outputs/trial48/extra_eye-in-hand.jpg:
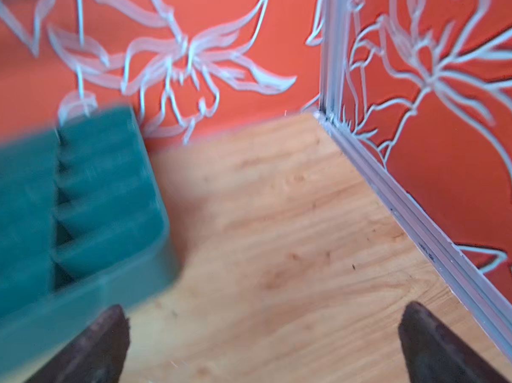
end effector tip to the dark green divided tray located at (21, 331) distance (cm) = 27.5
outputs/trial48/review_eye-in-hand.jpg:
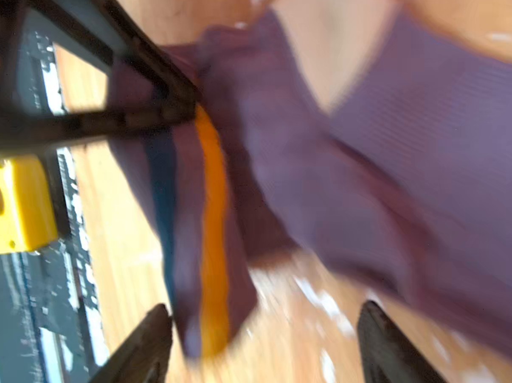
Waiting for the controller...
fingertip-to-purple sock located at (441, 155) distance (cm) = 8.1
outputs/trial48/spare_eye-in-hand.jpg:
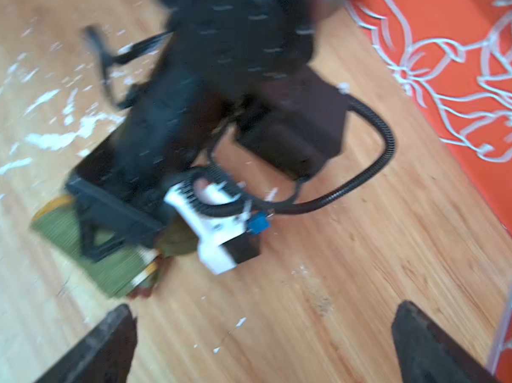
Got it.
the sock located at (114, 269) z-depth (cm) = 24.0
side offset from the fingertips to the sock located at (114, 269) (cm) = left by 12.4
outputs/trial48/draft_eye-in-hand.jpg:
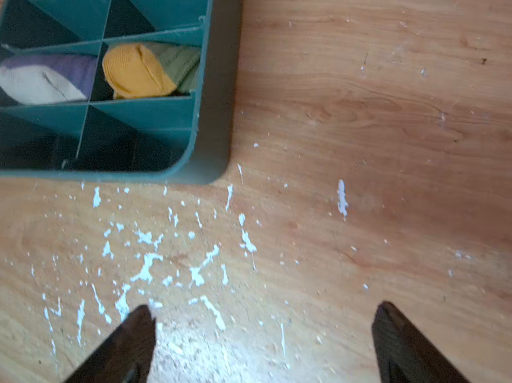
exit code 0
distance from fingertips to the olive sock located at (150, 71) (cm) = 20.8
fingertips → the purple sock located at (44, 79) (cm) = 28.3
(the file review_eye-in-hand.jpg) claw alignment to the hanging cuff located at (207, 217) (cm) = left by 1.8 / up by 2.7
